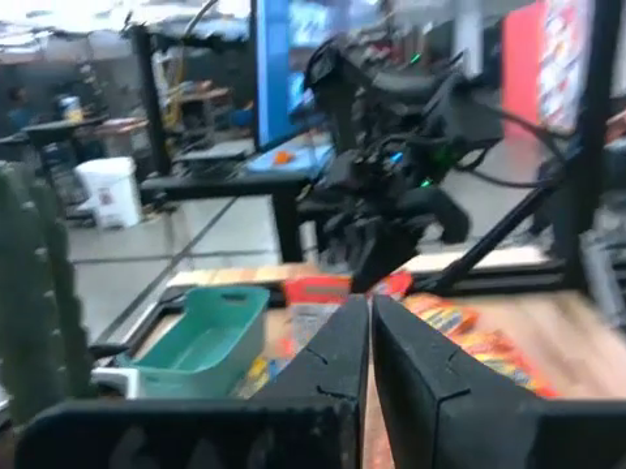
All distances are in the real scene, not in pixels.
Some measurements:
The straight-line distance between pixel (94, 349) and pixel (98, 22) is 519 centimeters.
Measured point to point, pixel (277, 232) and pixel (554, 327) are 74 centimeters apart.
Of pixel (108, 300) and pixel (151, 111), the lower depth value goes to pixel (151, 111).
The distance between the lens and pixel (94, 349) is 62 centimeters.
The camera sees pixel (277, 232) at a depth of 117 centimeters.
A straight line from pixel (151, 111) to pixel (616, 248) would be 114 centimeters long.
From where the picture was taken, pixel (616, 248) is about 76 centimeters away.
From where the picture was taken, pixel (98, 22) is about 470 centimeters away.
